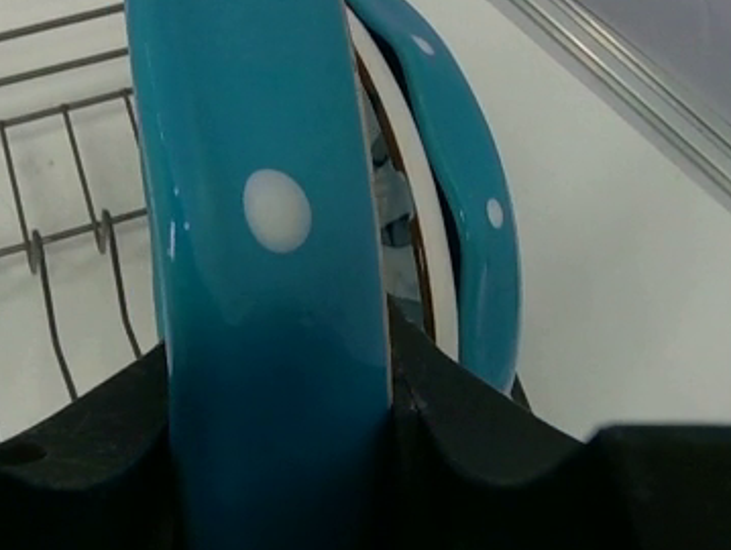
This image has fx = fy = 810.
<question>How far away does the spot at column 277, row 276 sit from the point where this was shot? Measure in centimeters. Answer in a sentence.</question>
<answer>The distance between the lens and the spot at column 277, row 276 is 8.9 cm.</answer>
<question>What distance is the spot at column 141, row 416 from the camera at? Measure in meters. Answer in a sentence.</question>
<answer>Looking through the camera, the spot at column 141, row 416 is about 0.087 m away.</answer>
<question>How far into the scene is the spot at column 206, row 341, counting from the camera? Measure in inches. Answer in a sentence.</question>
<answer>Relative to the camera, the spot at column 206, row 341 sits at a depth of 3.4 in.</answer>
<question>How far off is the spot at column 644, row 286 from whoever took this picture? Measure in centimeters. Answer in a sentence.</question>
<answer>The estimated depth of the spot at column 644, row 286 from the camera is 41.3 cm.</answer>
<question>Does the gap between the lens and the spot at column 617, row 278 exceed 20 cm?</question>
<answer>yep</answer>
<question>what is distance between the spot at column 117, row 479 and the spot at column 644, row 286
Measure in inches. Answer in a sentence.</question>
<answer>The real-world distance between the spot at column 117, row 479 and the spot at column 644, row 286 is approximately 15.1 in.</answer>
